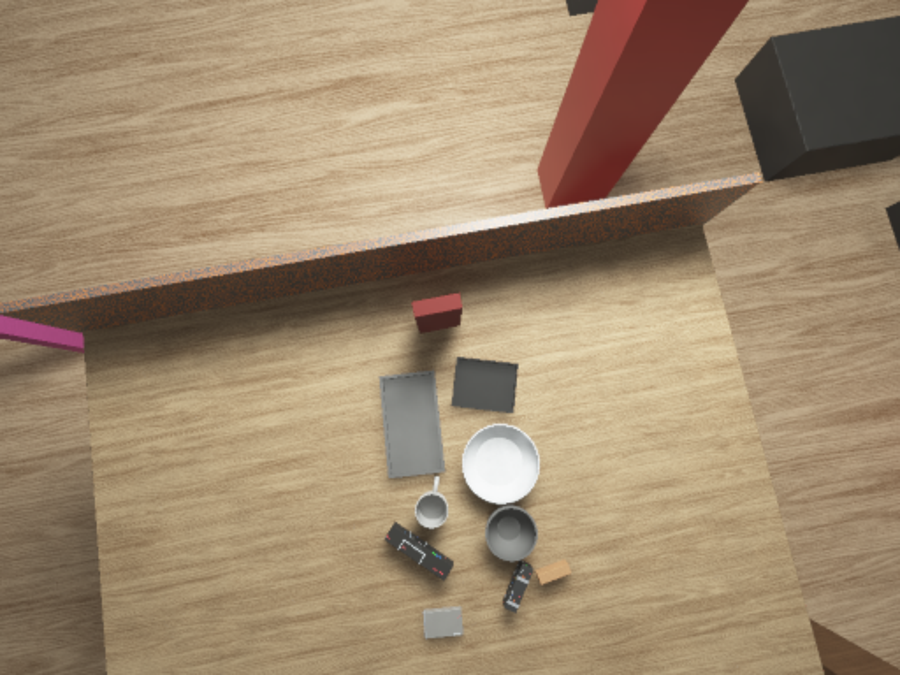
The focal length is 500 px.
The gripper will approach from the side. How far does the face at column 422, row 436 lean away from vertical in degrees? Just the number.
90
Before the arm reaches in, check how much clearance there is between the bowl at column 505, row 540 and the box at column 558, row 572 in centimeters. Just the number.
5.0
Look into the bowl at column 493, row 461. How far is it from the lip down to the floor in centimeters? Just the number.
4.2
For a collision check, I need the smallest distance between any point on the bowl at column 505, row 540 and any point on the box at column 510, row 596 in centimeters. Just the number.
1.3
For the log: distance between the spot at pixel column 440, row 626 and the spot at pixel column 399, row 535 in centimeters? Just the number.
21.0
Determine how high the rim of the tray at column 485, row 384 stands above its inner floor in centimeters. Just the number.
1.2
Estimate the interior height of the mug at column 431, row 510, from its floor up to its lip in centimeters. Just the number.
5.5
